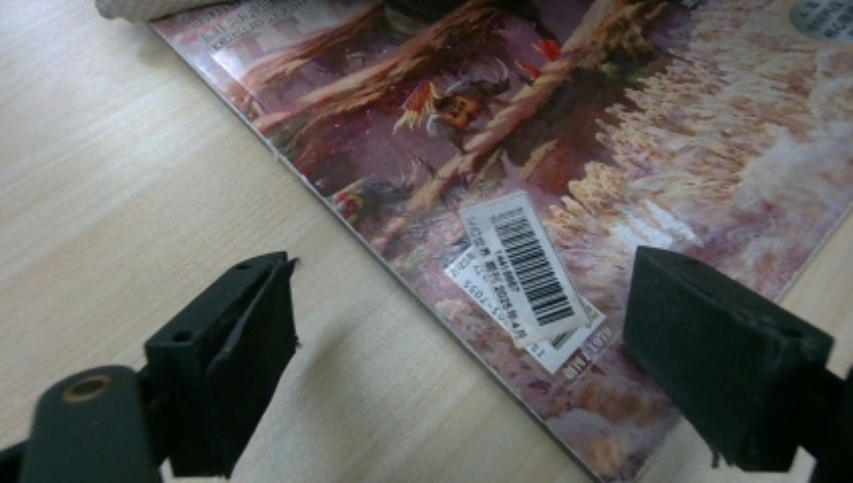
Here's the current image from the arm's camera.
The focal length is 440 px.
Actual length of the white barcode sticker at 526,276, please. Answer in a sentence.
At full length, the white barcode sticker at 526,276 measures close to 3.9 cm.

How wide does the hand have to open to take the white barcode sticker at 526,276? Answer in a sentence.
The estimated width of the white barcode sticker at 526,276 is 1.9 cm.

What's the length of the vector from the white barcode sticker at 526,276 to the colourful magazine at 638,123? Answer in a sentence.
The segment joining the white barcode sticker at 526,276 and the colourful magazine at 638,123 has a length of 6.1 cm.

